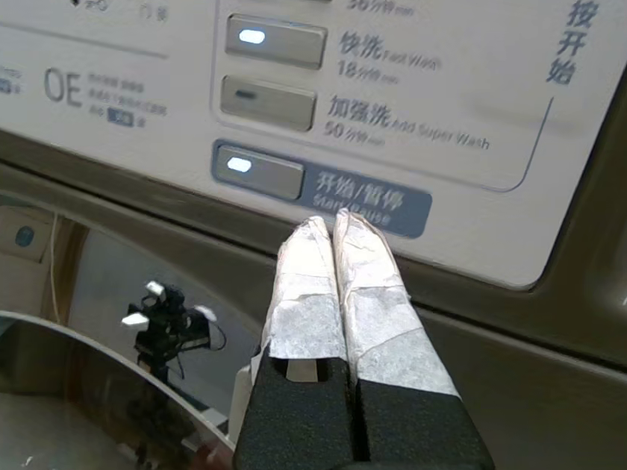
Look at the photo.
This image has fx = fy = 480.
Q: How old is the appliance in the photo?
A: The photo can't tell us how old the appliance is.
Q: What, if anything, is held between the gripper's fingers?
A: Nothing, the fingers look empty.
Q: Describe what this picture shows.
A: A gripper with white-taped fingertips points at the lit start/pause button on an appliance's control panel labelled in Chinese and English, with a robot-like shape reflected in the shiny surface below.
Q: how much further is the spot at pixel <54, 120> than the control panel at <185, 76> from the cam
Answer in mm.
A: About 27 millimetres.
